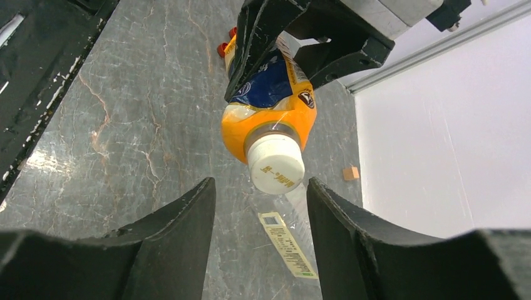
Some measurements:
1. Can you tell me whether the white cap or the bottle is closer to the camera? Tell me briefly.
It looks like the white cap is nearer.
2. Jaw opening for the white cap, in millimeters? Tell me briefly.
28 millimeters wide.
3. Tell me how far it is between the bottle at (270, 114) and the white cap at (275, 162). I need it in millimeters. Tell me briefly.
36 millimeters
